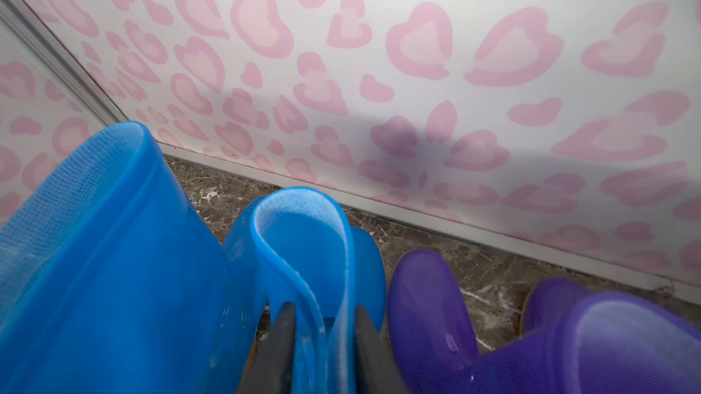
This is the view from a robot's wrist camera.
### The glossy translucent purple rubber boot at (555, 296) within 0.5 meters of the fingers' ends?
Yep.

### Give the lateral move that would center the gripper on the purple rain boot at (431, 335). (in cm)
Right: 10.9 centimeters.

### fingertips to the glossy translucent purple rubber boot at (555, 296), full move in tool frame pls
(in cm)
Right: 24.8 centimeters; down: 15.0 centimeters; forward: 13.3 centimeters.

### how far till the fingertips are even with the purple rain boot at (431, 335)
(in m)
Roughly 0.103 meters.

